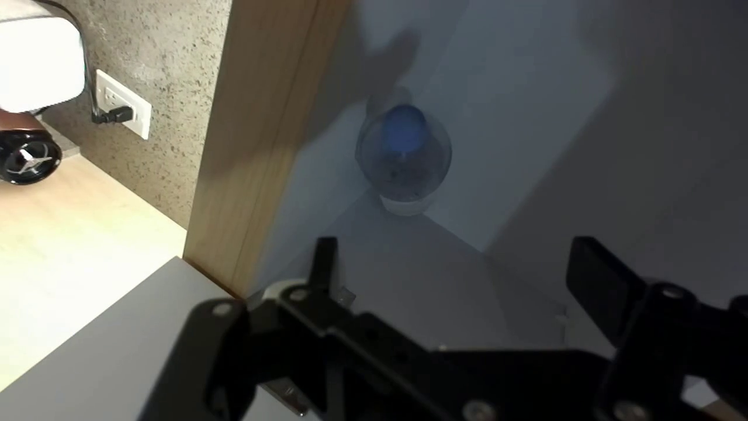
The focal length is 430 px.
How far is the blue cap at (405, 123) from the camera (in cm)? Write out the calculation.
Physical size: about 3.3 cm
Endpoints: (405, 104), (405, 152)
Size in the image = 152 - 104 = 48 px
Distance from the camera = focal length * physical size / size in the image = 430 * 3.3 / 48 = 29.6 cm
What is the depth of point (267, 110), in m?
0.263
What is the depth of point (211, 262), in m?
0.353
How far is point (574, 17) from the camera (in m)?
0.409
